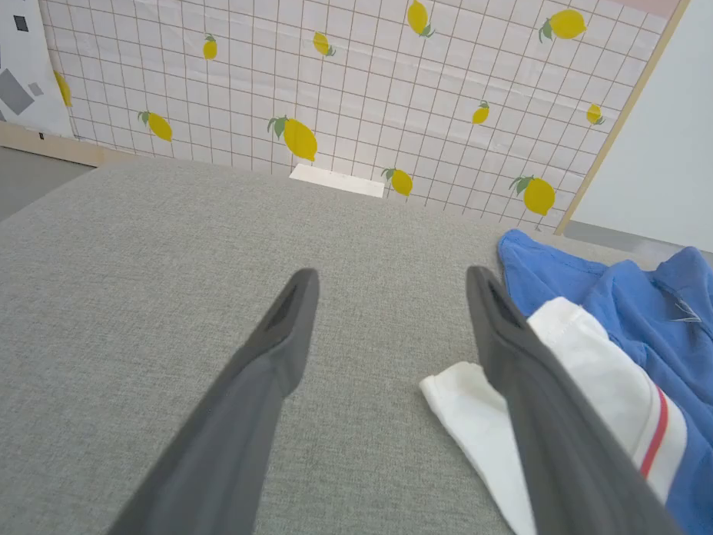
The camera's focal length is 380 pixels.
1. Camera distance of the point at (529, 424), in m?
0.065 m.
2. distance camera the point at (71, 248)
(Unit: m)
0.270 m.
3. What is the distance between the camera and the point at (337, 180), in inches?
35.1 in.
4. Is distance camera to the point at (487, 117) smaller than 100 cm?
Yes.
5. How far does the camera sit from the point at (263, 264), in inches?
11.0 in.
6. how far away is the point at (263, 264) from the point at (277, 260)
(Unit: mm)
11 mm.
